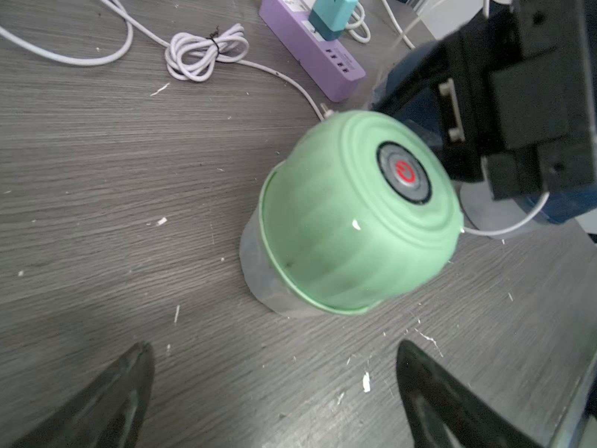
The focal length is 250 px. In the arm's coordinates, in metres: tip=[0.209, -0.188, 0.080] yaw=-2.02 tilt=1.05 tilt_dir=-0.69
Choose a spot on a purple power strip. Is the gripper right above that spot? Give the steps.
Purple power strip: at (328, 62)
Where the gripper would land: (225, 363)
Gap right in the picture ≈ 0.084 m
Gap up in the picture ≈ 0.282 m
Picture right, in the arm's axes = (cos(yaw), sin(yaw)) = (cos(-2.02), sin(-2.02)) = (-0.434, -0.901)
Picture up, in the arm's axes = (-sin(yaw), cos(yaw)) = (0.901, -0.434)
Move = gap right · picture right + gap up · picture up = 0.084 · (-0.434, -0.901) + 0.282 · (0.901, -0.434) = (0.218, -0.198) m
New position = tip + move = (0.209, -0.188) + (0.218, -0.198) = (0.427, -0.386) m
Length of the move = √(0.218² + (-0.198)²) = 0.294 m
Lined up (within 0.02 m)? 0.294 ≥ 0.02, so no
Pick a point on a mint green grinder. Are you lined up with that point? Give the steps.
Mint green grinder: at (353, 229)
Where the gripper would land: (225, 363)
Gap right in the picture ≈ 0.018 m
Gap up in the picture ≈ 0.037 m
Picture right, in the arm's axes = (cos(yaw), sin(yaw)) = (cos(-2.02), sin(-2.02)) = (-0.434, -0.901)
Picture up, in the arm's axes = (-sin(yaw), cos(yaw)) = (0.901, -0.434)
Move = gap right · picture right + gap up · picture up = 0.018 · (-0.434, -0.901) + 0.037 · (0.901, -0.434) = (0.026, -0.032) m
New position = tip + move = (0.209, -0.188) + (0.026, -0.032) = (0.235, -0.220) m
Length of the move = √(0.026² + (-0.032)²) = 0.041 m
Lined up (within 0.02 m)? 0.041 ≥ 0.02, so no
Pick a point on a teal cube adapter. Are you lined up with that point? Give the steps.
Teal cube adapter: at (330, 14)
Where the gripper would land: (225, 363)
Gap right in the picture ≈ 0.075 m
Gap up in the picture ≈ 0.324 m
Picture right, in the arm's axes = (cos(yaw), sin(yaw)) = (cos(-2.02), sin(-2.02)) = (-0.434, -0.901)
Picture up, in the arm's axes = (-sin(yaw), cos(yaw)) = (0.901, -0.434)
Move = gap right · picture right + gap up · picture up = 0.075 · (-0.434, -0.901) + 0.324 · (0.901, -0.434) = (0.259, -0.208) m
New position = tip + move = (0.209, -0.188) + (0.259, -0.208) = (0.468, -0.396) m
Length of the move = √(0.259² + (-0.208)²) = 0.332 m
Lined up (within 0.02 m)? 0.332 ≥ 0.02, so no
